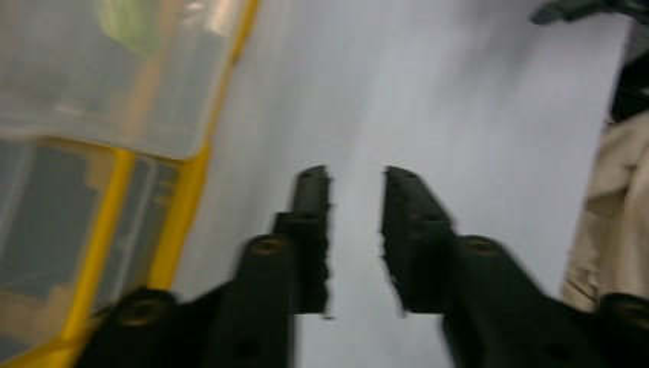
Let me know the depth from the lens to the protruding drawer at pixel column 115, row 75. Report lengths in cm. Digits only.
18.3

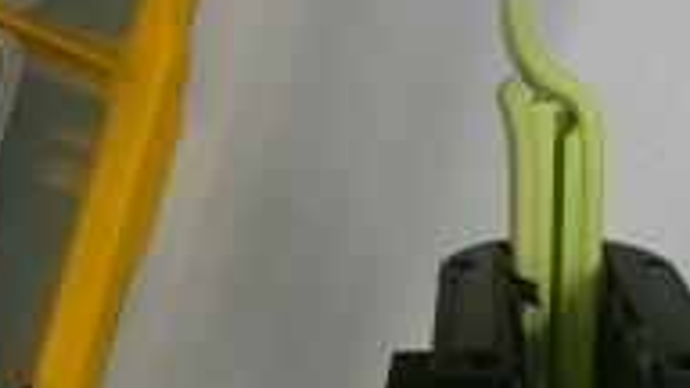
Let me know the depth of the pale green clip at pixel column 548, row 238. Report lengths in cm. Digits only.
9.6

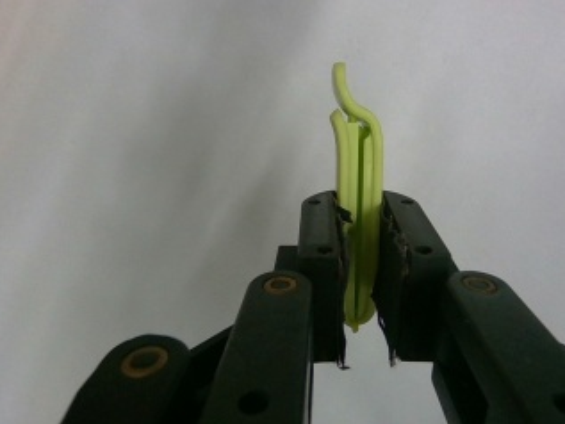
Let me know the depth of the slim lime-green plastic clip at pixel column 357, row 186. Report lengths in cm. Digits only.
9.5

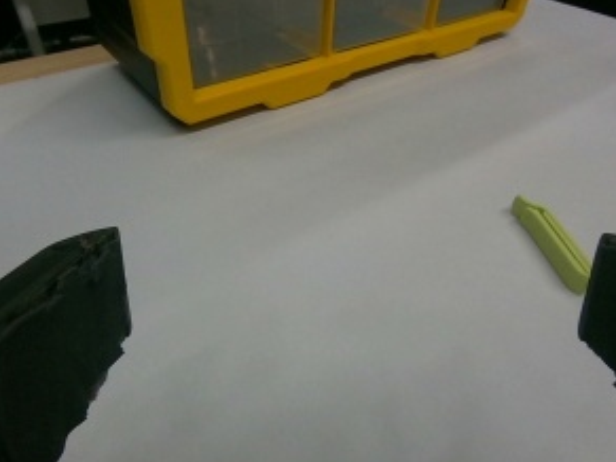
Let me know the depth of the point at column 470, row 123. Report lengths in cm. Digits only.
34.4

